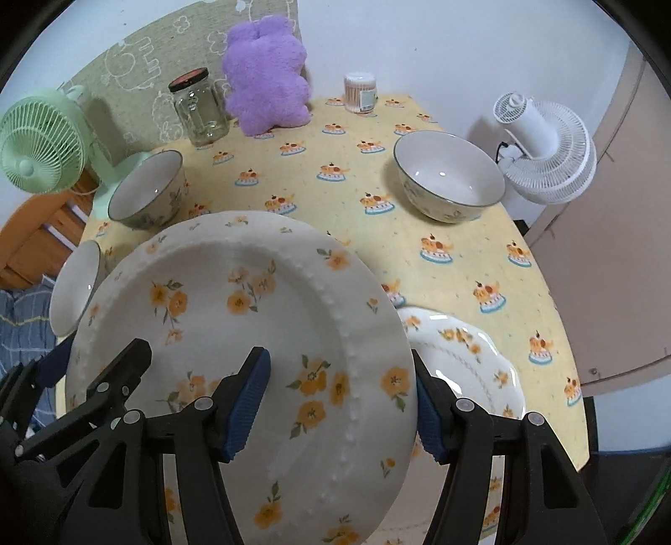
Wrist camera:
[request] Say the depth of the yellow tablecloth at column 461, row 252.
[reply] ~25.8 cm
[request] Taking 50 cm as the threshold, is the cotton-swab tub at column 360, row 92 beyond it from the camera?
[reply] no
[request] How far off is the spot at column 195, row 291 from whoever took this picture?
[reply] ~13.6 cm
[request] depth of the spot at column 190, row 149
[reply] ~37.4 cm
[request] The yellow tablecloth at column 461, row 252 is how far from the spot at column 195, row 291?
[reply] ~25.7 cm
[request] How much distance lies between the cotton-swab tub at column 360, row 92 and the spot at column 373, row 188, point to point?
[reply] ~21.6 cm
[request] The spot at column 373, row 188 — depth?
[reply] ~30.0 cm
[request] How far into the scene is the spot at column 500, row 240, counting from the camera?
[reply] ~26.3 cm
